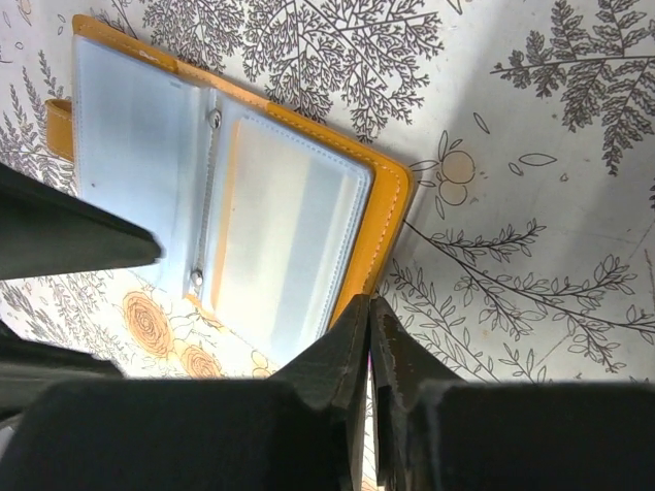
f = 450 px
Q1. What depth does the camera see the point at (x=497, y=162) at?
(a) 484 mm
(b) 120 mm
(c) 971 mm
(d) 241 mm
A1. (b)

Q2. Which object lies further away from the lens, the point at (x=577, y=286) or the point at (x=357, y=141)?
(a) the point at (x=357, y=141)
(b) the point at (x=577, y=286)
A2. (a)

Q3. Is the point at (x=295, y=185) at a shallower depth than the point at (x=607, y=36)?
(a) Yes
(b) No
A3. (b)

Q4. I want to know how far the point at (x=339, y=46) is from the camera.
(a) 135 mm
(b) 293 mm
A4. (a)

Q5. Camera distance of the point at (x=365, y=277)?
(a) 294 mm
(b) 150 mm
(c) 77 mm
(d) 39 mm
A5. (b)

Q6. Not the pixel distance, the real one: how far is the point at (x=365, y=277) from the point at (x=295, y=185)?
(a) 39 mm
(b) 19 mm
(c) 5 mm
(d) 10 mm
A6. (a)

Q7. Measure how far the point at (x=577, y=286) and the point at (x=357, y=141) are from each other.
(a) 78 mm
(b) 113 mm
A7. (a)

